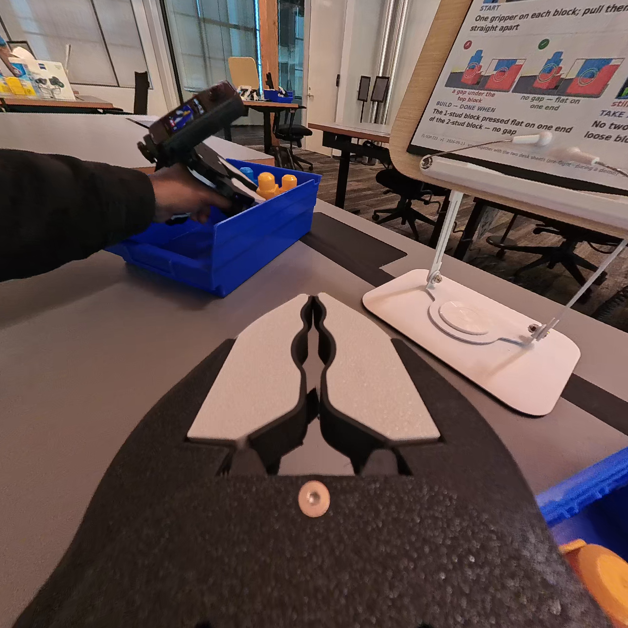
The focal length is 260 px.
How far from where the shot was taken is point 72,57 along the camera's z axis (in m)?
4.447

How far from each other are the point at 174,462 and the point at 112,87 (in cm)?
746.1

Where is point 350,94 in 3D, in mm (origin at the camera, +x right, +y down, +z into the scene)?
(608, -3688, 4431)

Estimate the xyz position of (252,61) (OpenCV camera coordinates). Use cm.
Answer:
(-58.2, -240.9, 251.2)

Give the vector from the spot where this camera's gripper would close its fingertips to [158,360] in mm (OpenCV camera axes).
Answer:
(-155, 55, 119)

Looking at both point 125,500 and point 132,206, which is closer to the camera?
point 125,500

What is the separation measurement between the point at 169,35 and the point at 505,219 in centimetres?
555.7

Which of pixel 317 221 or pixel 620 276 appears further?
pixel 620 276

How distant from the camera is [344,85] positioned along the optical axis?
169.69 inches

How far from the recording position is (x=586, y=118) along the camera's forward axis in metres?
0.197

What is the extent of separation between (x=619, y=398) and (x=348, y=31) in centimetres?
566.1

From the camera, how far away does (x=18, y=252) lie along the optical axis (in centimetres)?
24.3

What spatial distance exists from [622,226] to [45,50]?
24.447ft

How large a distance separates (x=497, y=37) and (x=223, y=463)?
372mm

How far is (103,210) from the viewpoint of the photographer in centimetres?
27.8

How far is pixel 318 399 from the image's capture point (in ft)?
0.790

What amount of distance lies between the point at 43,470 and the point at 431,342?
13.86 inches

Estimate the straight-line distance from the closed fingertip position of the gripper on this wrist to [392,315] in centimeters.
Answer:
21.5

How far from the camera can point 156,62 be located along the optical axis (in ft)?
16.358

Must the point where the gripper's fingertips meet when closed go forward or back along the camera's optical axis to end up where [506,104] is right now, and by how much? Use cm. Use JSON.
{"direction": "forward", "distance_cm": 8.6}

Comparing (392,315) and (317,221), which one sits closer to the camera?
(392,315)

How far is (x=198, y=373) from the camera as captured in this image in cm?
8.2

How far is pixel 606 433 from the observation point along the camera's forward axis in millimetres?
233

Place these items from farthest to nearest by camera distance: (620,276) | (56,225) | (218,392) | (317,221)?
(620,276) > (317,221) > (56,225) > (218,392)

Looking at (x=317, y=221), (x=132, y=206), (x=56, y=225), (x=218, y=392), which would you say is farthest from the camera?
(x=317, y=221)

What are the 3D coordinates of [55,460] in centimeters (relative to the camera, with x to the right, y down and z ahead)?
(-18.6, 10.5, 18.9)

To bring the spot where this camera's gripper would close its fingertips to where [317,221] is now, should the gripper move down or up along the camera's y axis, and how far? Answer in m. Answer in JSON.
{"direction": "up", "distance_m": 0.194}
